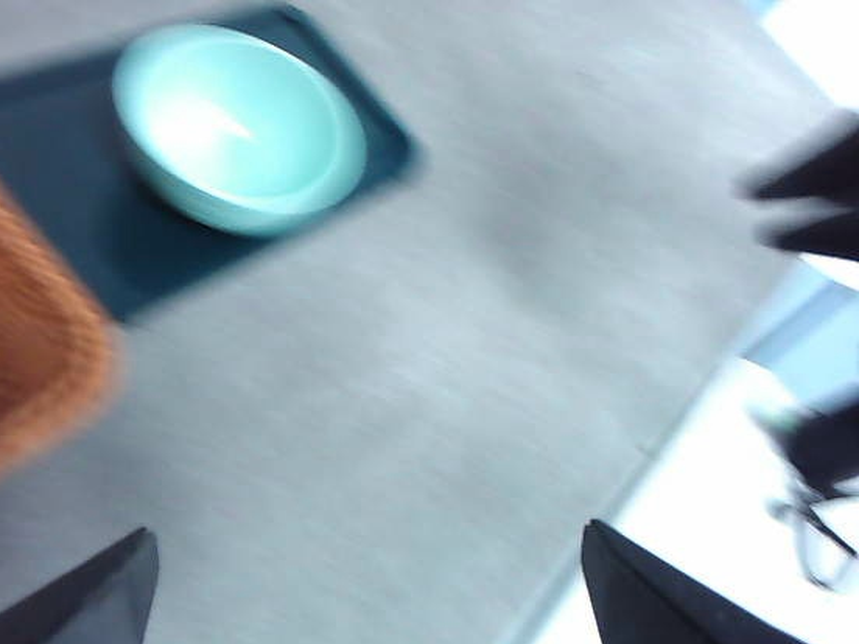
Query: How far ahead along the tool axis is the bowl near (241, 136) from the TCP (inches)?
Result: 13.8 inches along the approach axis.
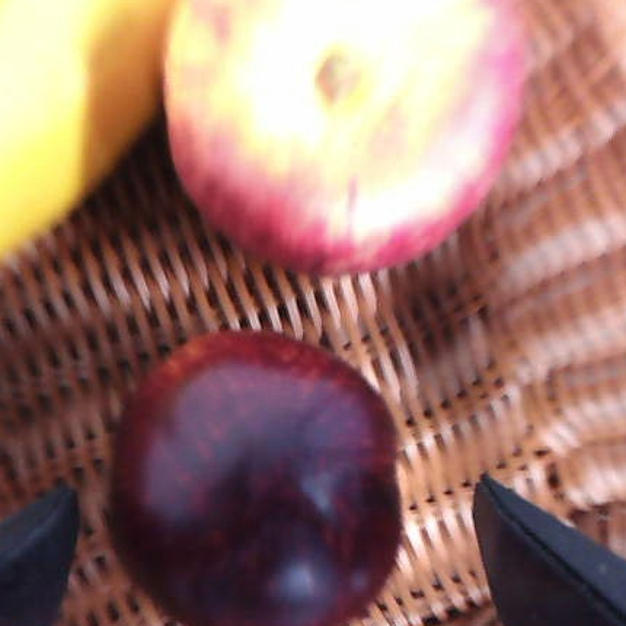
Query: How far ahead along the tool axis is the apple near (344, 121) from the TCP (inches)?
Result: 0.7 inches along the approach axis.
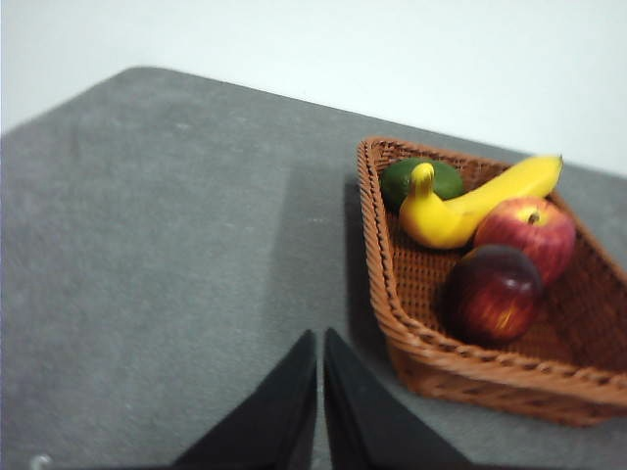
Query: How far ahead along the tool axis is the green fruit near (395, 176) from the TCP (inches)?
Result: 11.7 inches along the approach axis.
